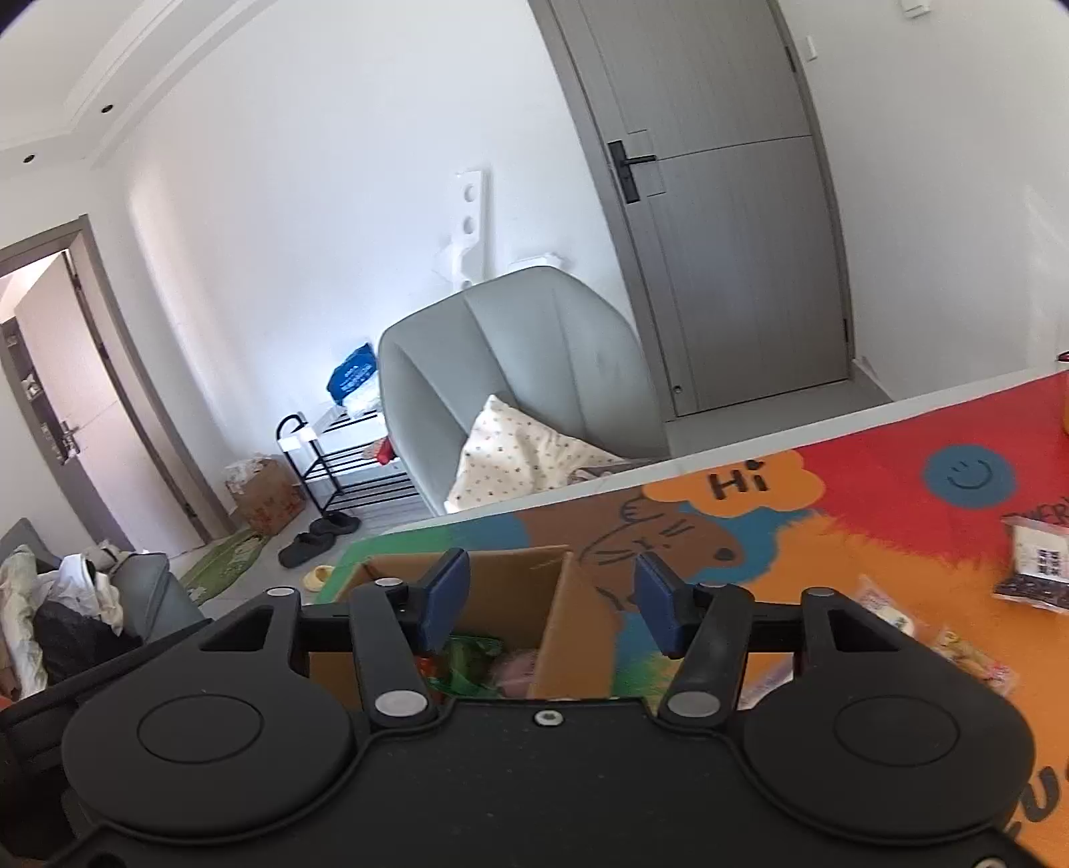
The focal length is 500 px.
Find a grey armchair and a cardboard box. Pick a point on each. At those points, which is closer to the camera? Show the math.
Grey armchair: pixel (532, 338), depth ≈ 89.3 cm
Cardboard box: pixel (268, 499), depth ≈ 222.8 cm
Compare the depths: 89.3 < 222.8
Closer to the camera: grey armchair
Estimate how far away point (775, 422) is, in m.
1.768
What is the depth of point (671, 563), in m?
0.371
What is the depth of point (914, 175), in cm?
90.8
